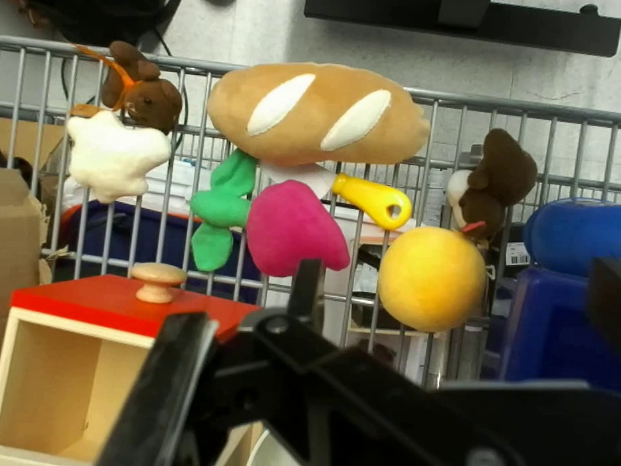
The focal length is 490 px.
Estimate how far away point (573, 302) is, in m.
0.203
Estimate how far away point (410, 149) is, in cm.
31.0
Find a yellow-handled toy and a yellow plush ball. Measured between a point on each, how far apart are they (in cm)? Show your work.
Yellow-handled toy: pixel (374, 200), depth: about 32.7 cm
Yellow plush ball: pixel (433, 279), depth: about 28.6 cm
Gap in the image plane: about 5.9 cm
Depth gap = 32.7 - 28.6 = 4.1 cm
Total distance = sqrt(gap in the image plane^2 + depth gap^2) = sqrt(5.9^2 + 4.1^2) = 7.2 cm
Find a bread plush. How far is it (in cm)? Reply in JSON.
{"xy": [317, 115], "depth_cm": 28.7}
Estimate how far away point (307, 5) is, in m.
0.967
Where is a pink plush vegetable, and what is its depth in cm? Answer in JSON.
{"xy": [294, 228], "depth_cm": 30.5}
